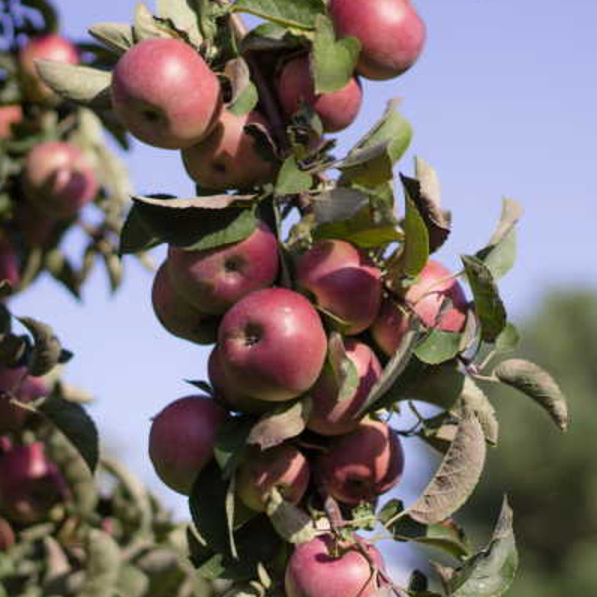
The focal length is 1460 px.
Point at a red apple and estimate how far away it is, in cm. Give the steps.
Pixel: (272, 344)
Endpoints: (266, 288), (279, 401)
Apparent size = √((279 - 266)² + (401 - 288)²) = 114 px
True size ≈ 6.7 cm
Distance = focal length × true size / apparent size = 1460 × 6.7 / 114 = 85.8 cm
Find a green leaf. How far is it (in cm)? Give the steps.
Pixel: (189, 221)
Endpoints: (123, 228), (255, 215)
Apparent size = √((255 - 123)² + (228 - 215)²) = 133 px
True size ≈ 8.2 cm
Distance = focal length × true size / apparent size = 1460 × 8.2 / 133 = 90.0 cm
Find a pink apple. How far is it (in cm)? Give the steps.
Pixel: (224, 270)
Endpoints: (170, 284), (279, 254)
Apparent size = √((279 - 170)² + (284 - 254)²) = 113 px
True size ≈ 7.1 cm
Distance = focal length × true size / apparent size = 1460 × 7.1 / 113 = 91.7 cm
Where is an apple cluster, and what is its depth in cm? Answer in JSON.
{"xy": [287, 299], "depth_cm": 87.8}
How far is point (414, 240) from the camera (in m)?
0.891
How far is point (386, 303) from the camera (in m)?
0.944
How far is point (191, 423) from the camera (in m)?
0.930
